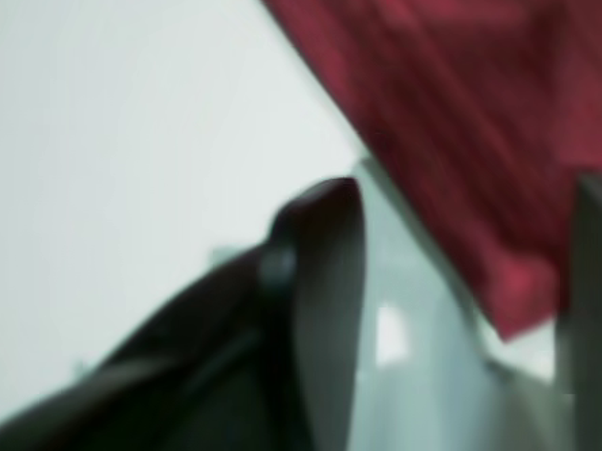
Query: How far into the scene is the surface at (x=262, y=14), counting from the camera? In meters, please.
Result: About 0.150 m
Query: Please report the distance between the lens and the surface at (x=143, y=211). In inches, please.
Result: About 6.6 in
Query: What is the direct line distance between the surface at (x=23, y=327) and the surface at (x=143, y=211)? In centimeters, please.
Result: About 4.5 cm
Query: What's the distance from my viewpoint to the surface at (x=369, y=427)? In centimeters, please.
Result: About 14.4 cm
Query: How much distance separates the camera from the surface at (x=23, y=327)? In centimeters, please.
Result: About 18.9 cm
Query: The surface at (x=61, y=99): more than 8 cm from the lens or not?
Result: Yes
